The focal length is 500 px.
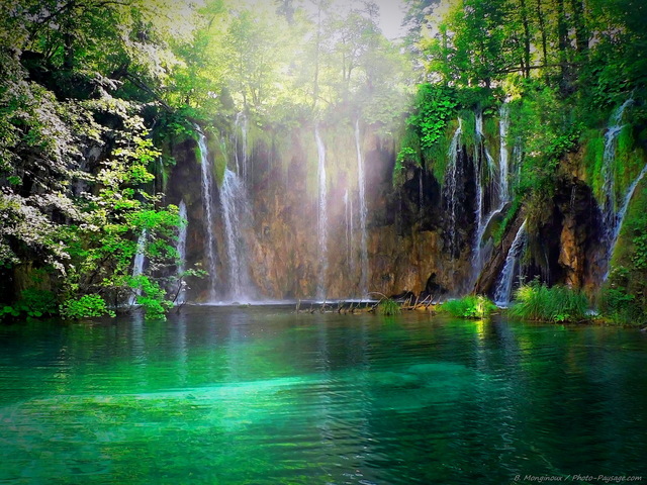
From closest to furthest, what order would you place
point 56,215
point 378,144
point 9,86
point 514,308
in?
point 9,86
point 514,308
point 56,215
point 378,144

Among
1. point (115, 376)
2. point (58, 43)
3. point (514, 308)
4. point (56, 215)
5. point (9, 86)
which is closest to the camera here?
point (115, 376)

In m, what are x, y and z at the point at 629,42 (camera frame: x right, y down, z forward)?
(7.43, -4.85, 12.03)

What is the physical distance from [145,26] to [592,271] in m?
13.8

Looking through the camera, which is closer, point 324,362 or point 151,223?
point 324,362

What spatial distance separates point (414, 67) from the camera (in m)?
29.2

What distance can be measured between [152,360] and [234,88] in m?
22.3

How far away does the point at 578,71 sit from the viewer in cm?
1722

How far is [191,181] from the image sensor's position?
22.6 metres

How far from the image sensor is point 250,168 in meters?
23.8

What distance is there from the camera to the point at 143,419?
470 cm

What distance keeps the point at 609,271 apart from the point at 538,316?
2.09m

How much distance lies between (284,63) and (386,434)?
1041 inches

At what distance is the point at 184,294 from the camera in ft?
72.9

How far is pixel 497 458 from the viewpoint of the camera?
373 cm

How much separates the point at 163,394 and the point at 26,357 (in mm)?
3669

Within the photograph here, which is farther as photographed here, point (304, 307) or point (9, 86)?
point (304, 307)

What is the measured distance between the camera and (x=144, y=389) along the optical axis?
586 cm

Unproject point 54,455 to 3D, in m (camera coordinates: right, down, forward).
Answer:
(-2.07, 1.63, 3.80)

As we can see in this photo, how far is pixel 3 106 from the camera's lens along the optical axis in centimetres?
867

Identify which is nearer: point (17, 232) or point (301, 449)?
point (301, 449)

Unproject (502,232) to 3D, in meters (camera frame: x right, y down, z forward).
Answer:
(6.44, -0.34, 17.77)

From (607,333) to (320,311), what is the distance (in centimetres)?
888
